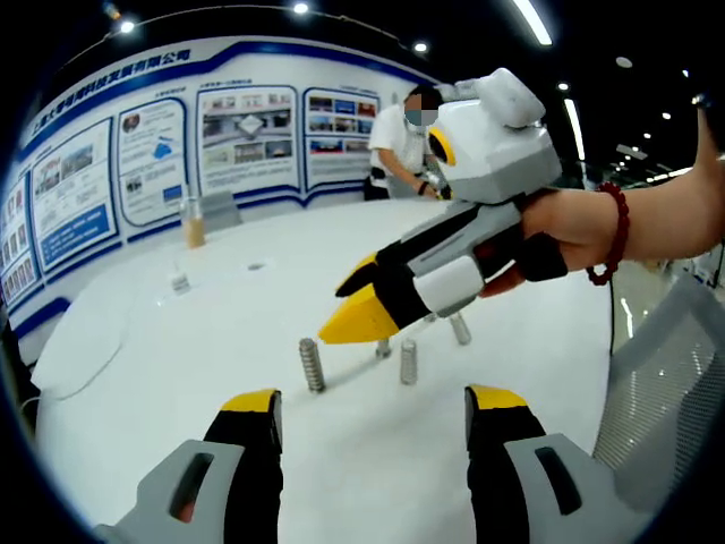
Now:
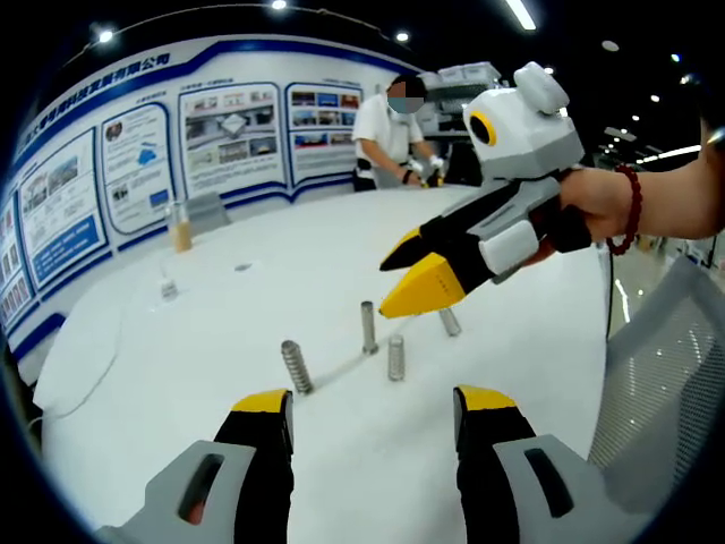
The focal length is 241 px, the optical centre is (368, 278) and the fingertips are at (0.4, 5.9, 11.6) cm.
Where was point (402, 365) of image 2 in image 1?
[414, 369]
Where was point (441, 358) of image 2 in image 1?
[451, 365]
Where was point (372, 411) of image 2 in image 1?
[384, 412]
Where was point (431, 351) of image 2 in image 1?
[442, 358]
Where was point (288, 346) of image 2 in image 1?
[306, 343]
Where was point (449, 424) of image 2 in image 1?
[459, 424]
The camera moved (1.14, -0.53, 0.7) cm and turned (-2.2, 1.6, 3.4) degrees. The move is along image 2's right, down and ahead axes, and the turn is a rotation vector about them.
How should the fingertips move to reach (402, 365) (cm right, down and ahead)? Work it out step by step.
Match in image 1: (414, 369)
Lens distortion: small
With the camera's turn undone = (414, 369) rotated by (2.2, -1.6, -3.4) degrees = (411, 356)
Parallax in x = 411 - 402 = 9 px, too small to triangulate
Depth by eye ≈ 21.5 cm
Right of the camera ≈ 3.2 cm
Down from the camera ≈ 8.2 cm
Offset = (right, down, depth) - fingertips = (3.2, 8.2, 21.5) - (0.4, 5.9, 11.6) = (2.8, 2.3, 9.9) cm
Is that point where the fingertips would close? no
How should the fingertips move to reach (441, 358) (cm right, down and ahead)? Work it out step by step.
Match in image 1: (451, 365)
Lens distortion: too large to triangulate
Depth by eye ≈ 22.4 cm
Right of the camera ≈ 7.3 cm
Down from the camera ≈ 8.1 cm
Offset = (right, down, depth) - fingertips = (7.3, 8.1, 22.4) - (0.4, 5.9, 11.6) = (6.9, 2.2, 10.8) cm
Is that point where the fingertips would close? no
